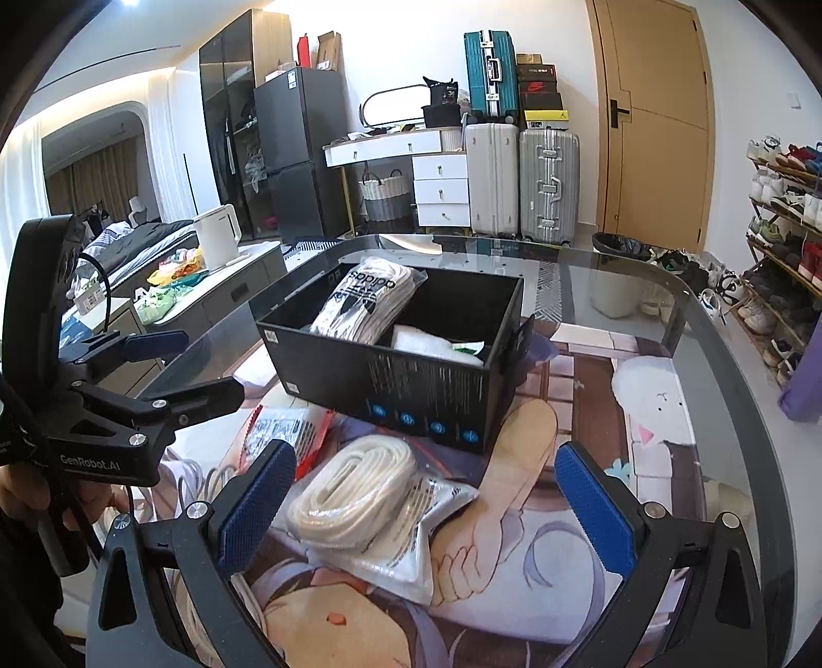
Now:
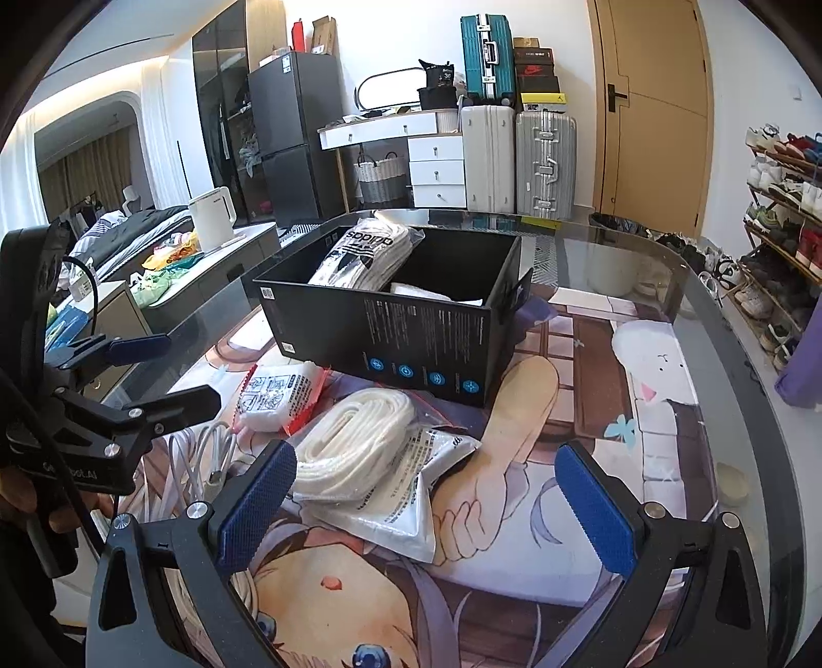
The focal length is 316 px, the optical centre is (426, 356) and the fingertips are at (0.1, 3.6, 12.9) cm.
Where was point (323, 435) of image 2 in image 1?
[328, 484]
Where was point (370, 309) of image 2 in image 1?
[372, 362]
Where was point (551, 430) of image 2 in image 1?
[547, 476]
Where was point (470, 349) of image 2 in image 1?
[470, 403]
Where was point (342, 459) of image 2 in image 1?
[346, 510]
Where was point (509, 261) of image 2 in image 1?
[510, 310]
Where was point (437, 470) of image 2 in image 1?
[437, 518]
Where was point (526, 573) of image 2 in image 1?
[518, 613]
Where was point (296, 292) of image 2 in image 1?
[299, 338]
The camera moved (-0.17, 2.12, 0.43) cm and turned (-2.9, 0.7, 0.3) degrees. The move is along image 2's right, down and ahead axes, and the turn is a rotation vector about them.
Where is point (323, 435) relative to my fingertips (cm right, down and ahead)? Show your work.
In image 1: (328, 484)
Lens distortion: too large to triangulate
Depth ≈ 16.3 cm
Right of the camera ≈ -5.7 cm
Down from the camera ≈ 4.4 cm
From the fingertips = (right, down, depth) − fingertips = (-5.7, 4.4, 16.3) − (0.1, 3.6, 12.9) = (-5.8, 0.8, 3.4) cm
Is that point where the fingertips would close? no
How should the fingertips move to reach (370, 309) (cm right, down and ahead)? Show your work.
In image 1: (372, 362)
Lens distortion: small
Without the rotation = (372, 362) rotated by (2.9, -0.7, -0.3) degrees = (368, 346)
Disparity in y = 346 − 309 = 37 px
Pixels from centre = 346 − 356 = -10 px
Depth = (focal length × move down − pixels from centre × move ahead) ÷ disparity = (316 × 2.12 − (-10) × 0.43) ÷ 37 = (669.92 − (-4.3)) ÷ 37 = 674.22 ÷ 37 = 18.2 cm
Right of the camera = (x − centre x) × depth ÷ focal length = (370 − 426) × 18.2 ÷ 316 = -3.2 cm
Down from the camera = (y − centre y) × depth ÷ focal length = (309 − 356) × 18.2 ÷ 316 = -2.7 cm
From the fingertips = (right, down, depth) − fingertips = (-3.2, -2.7, 18.2) − (0.1, 3.6, 12.9) = (-3.3, -6.3, 5.3) cm
Is that point where the fingertips would close? no
